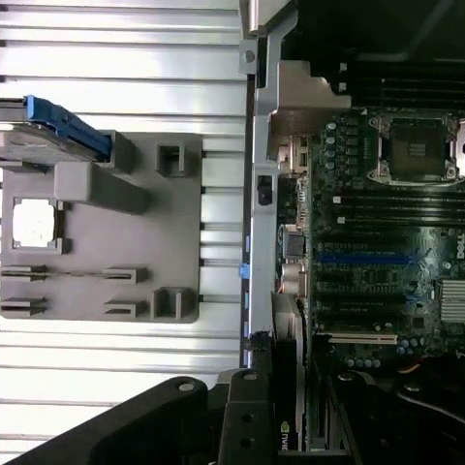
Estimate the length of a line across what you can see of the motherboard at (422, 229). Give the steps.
Actual span ≈ 25.3 cm
Edges: (414, 111), (431, 354)
Span in pixels = sqrt((431 - 414)^2 + (354 - 111)^2) = 244 px
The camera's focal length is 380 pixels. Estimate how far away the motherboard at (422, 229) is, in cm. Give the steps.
Distance = focal length * actual span / span in pixels = 380 * 25.3 / 244 = 39.4 cm
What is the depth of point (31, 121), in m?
0.263
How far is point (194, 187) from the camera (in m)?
0.408
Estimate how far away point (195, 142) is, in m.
0.409
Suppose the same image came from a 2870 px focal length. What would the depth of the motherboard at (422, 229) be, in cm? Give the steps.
Distance = focal length * actual span / span in pixels = 2870 * 25.3 / 244 = 297.6 cm
